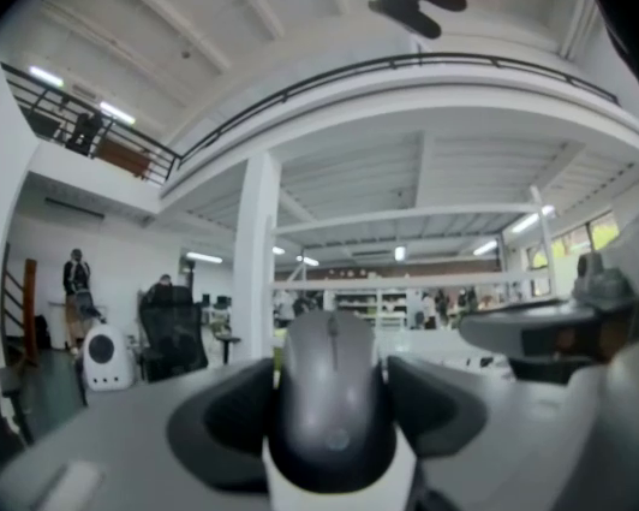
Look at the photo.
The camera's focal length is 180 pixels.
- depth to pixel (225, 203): 295.1 cm
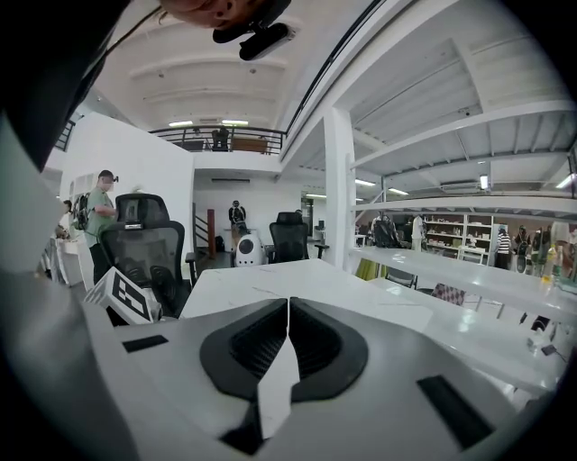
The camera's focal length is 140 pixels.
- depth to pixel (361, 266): 235.0 cm
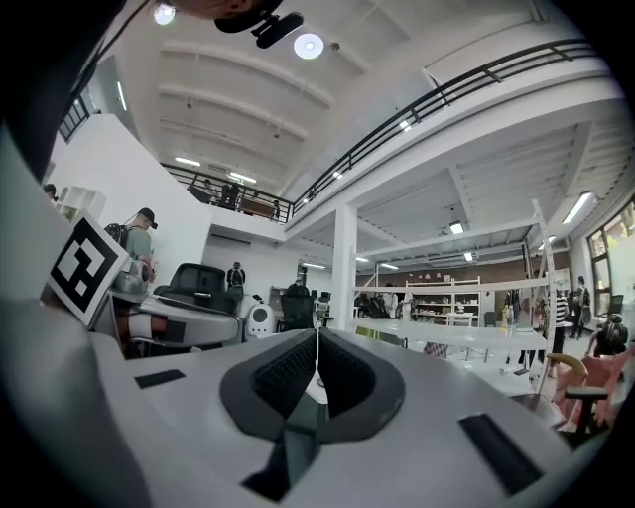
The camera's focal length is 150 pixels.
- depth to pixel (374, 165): 166.7 cm
